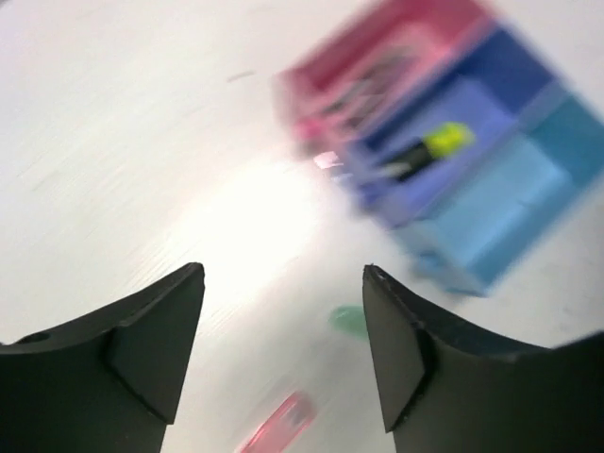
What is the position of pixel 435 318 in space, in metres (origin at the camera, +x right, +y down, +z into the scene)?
(0.034, 0.021, 0.089)

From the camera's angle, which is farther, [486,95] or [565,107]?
[486,95]

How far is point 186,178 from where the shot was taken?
0.343 metres

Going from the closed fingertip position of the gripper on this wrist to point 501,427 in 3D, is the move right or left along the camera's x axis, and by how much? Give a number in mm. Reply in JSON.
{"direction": "right", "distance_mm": 36}

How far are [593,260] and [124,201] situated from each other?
43.8 cm

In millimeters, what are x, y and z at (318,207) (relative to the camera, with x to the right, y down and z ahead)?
(22, -21, 341)

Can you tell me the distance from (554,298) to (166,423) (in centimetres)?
35.6

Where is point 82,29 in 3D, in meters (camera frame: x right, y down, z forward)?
(-0.209, -0.197, 0.361)

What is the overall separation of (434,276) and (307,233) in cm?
11.7

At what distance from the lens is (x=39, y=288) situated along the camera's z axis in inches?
12.92

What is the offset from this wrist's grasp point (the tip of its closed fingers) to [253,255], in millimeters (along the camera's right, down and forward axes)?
(-32, 6, 185)

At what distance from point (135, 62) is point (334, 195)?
23.3 cm

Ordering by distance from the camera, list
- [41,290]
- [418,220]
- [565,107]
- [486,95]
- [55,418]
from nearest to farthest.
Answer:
[55,418] < [418,220] < [565,107] < [41,290] < [486,95]

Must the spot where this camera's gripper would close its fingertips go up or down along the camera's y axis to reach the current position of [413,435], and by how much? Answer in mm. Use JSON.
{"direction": "down", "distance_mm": 31}

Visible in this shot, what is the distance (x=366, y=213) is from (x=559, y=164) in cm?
18.4

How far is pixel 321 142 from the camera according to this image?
0.981 feet

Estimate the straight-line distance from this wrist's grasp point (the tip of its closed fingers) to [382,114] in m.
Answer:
0.181

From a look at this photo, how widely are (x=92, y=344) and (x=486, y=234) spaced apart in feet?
1.126

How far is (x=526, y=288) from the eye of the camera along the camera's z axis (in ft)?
1.102

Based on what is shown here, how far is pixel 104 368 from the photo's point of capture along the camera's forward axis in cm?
7.5

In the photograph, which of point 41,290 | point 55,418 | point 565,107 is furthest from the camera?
point 41,290

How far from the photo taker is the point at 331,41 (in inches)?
11.92

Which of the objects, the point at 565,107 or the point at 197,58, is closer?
the point at 565,107

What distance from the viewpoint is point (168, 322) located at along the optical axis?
11.2 centimetres

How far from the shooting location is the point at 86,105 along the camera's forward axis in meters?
0.351

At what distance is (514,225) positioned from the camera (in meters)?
0.334
